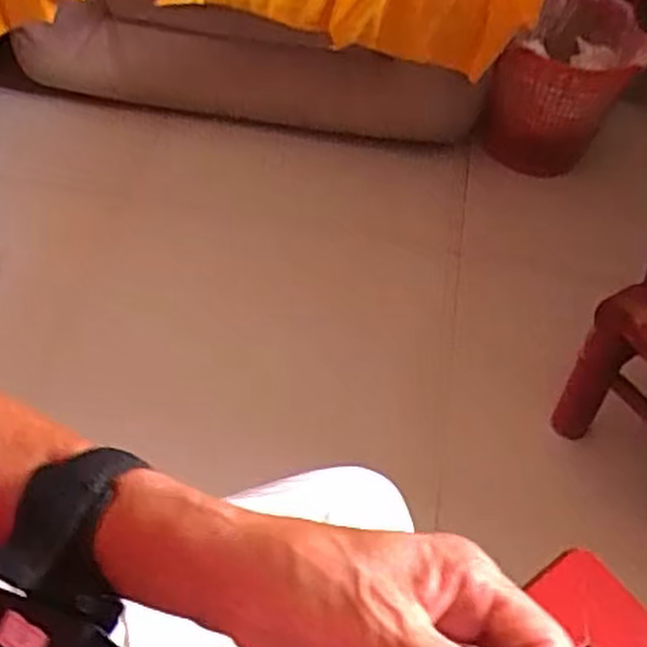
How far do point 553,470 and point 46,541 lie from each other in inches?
43.71

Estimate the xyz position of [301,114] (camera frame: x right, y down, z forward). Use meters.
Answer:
(-0.044, -0.409, 1.628)

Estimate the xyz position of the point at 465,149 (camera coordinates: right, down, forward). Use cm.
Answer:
(27.9, -34.1, 162.9)

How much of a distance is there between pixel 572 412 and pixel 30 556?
108.8 centimetres

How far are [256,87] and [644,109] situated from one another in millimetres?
754

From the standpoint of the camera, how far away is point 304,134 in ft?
5.468

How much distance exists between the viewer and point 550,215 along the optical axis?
5.243 feet

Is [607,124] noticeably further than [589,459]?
Yes

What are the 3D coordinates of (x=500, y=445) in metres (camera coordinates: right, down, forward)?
(0.293, 0.203, 1.335)

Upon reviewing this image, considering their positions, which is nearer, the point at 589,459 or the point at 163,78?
the point at 589,459

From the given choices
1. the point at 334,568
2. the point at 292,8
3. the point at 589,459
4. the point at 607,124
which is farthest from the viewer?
the point at 607,124

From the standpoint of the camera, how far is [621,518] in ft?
4.036

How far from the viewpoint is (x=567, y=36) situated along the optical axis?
1680 mm

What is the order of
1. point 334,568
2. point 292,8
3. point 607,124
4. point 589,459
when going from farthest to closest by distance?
point 607,124, point 292,8, point 589,459, point 334,568

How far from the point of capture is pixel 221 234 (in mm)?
1582

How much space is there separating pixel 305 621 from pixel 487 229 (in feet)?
4.559

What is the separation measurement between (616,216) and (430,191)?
358 millimetres

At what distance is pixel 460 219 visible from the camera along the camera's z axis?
1.610 m

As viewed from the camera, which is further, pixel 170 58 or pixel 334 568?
pixel 170 58

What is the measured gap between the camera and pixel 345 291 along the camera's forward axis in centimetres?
156.2

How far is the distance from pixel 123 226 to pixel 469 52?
0.717 meters

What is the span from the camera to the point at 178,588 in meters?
0.307

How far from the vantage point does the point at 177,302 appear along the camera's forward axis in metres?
1.496
